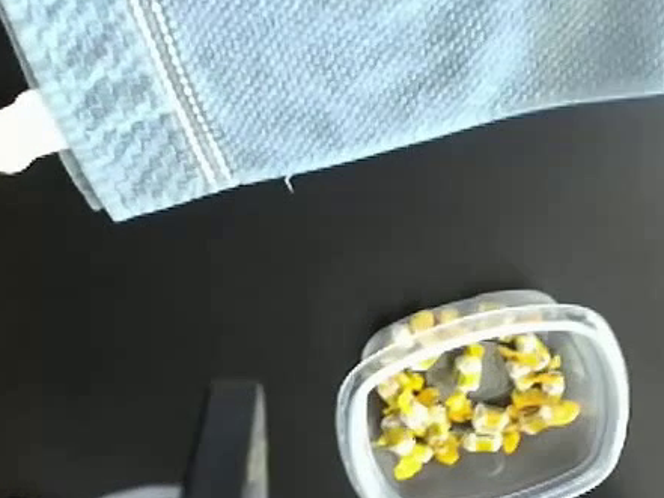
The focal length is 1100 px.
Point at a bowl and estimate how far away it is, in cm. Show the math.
Location: (487, 435)
Edges: (340, 447), (625, 375)
Size in the image = √((625 - 340)² + (447 - 375)²) = 294 px
Actual size ≈ 18.9 cm
Depth = focal length · actual size / size in the image = 1100 · 18.9 / 294 = 70.7 cm
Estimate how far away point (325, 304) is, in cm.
67.7
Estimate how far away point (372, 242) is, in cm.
65.1
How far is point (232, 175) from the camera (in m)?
0.571
